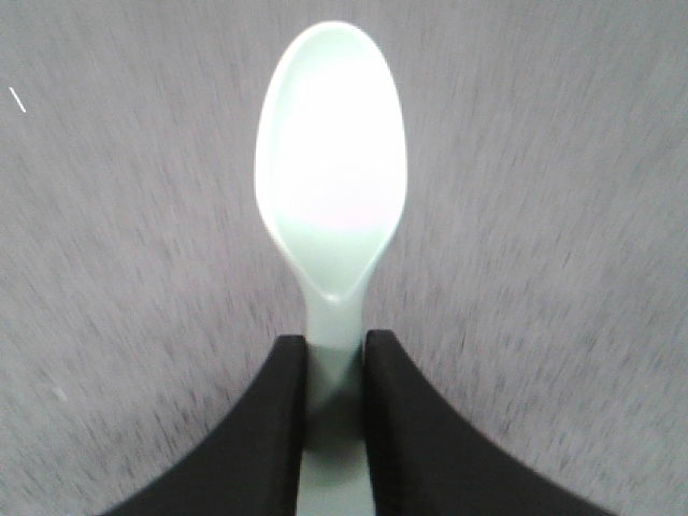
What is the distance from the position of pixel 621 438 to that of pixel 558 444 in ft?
0.117

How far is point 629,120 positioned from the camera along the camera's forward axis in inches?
15.00

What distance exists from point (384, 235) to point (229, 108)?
0.276 m

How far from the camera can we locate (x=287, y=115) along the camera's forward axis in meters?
0.138

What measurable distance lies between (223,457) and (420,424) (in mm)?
29

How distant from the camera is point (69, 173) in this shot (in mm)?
355

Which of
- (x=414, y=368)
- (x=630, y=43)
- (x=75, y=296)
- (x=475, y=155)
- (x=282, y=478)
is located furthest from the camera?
(x=630, y=43)

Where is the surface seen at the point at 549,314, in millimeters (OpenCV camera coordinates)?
(132, 46, 323)

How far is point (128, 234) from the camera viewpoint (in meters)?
0.338

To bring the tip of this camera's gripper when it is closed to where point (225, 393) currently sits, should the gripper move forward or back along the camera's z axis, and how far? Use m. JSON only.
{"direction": "forward", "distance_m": 0.180}

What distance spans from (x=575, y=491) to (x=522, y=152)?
8.30 inches

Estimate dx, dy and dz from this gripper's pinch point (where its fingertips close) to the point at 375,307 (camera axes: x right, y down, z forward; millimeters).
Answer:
(27, 13, 201)

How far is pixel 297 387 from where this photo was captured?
95mm

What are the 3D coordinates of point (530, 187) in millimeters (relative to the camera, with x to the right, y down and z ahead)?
(134, -33, 358)

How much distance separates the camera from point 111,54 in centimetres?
39.5

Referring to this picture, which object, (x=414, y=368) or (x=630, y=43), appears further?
(x=630, y=43)

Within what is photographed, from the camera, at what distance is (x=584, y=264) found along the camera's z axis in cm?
33.6

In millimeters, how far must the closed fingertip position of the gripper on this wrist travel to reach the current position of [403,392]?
33

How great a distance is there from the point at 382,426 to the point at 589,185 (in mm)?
320

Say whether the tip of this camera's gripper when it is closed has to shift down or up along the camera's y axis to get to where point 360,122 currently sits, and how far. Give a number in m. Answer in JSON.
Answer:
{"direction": "up", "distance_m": 0.061}

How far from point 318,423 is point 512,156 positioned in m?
0.294

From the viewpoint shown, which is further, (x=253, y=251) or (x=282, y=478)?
(x=253, y=251)

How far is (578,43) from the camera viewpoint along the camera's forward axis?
40.8 centimetres

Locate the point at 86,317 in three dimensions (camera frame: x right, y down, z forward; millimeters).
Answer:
(-143, 47, 316)

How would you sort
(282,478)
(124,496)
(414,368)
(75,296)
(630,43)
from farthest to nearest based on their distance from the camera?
(630,43) > (75,296) > (124,496) > (414,368) > (282,478)

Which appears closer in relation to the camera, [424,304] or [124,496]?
[124,496]

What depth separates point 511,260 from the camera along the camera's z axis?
33.6 cm
